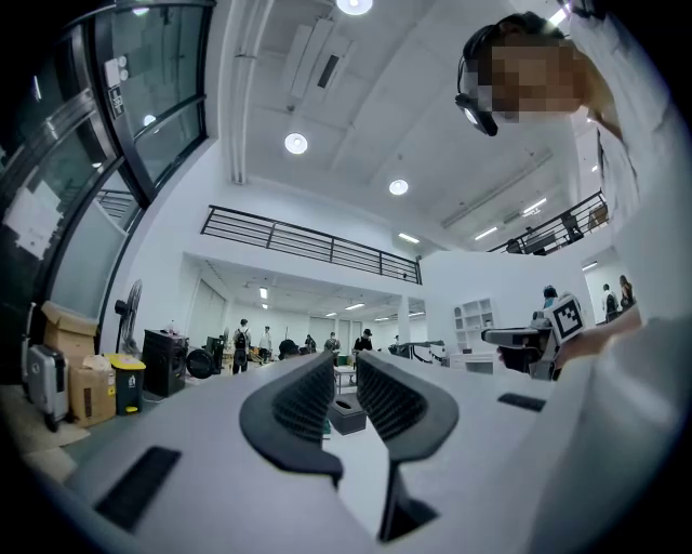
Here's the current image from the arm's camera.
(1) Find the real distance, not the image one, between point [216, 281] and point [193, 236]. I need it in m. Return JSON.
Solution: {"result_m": 1.88}
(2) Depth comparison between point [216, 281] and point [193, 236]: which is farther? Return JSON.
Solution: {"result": "point [216, 281]"}
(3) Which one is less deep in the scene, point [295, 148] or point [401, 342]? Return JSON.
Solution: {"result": "point [295, 148]"}
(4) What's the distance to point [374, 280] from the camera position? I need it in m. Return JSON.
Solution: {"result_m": 3.94}
